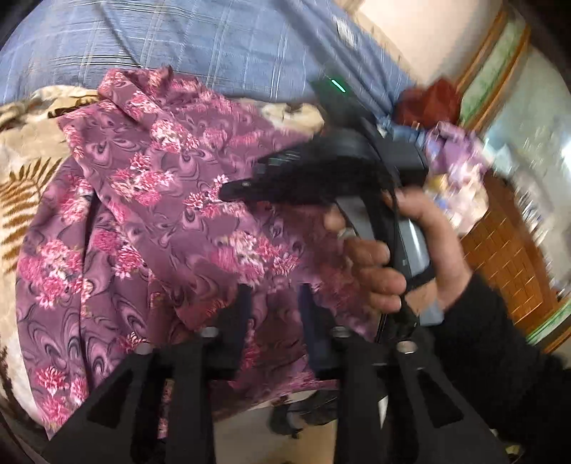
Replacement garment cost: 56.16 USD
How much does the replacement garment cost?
56.16 USD
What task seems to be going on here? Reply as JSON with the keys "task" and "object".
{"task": "handling or arranging a garment with a hand-held gripper", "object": "purple floral fabric"}
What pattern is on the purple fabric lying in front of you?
It has a floral print with pink flowers and small leafy sprigs.
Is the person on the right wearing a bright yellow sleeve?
No, the sleeve is black.
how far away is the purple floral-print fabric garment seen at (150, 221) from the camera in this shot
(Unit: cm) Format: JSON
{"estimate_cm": 16.4}
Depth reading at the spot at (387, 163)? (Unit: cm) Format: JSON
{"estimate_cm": 10.4}
